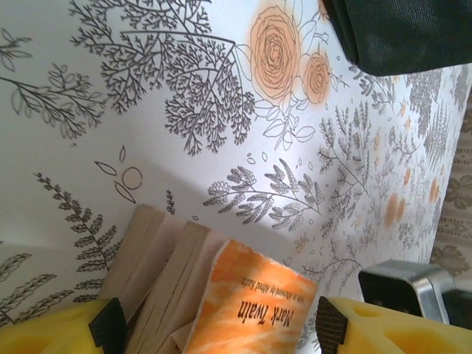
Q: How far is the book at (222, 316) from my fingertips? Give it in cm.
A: 0.8 centimeters
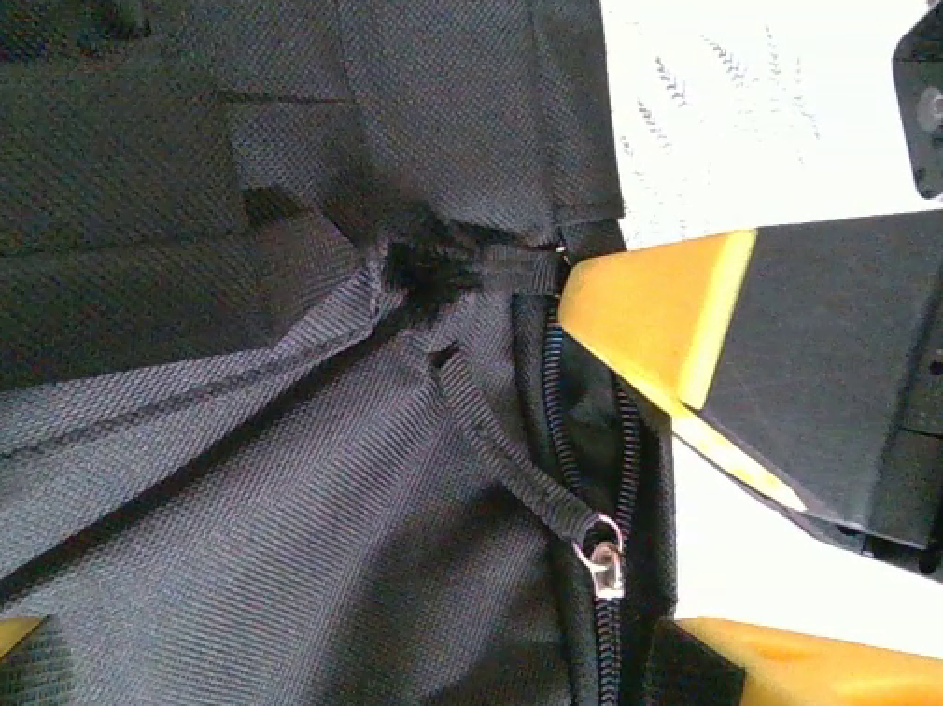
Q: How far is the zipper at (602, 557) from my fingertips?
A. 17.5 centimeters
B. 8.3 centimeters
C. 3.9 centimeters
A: B
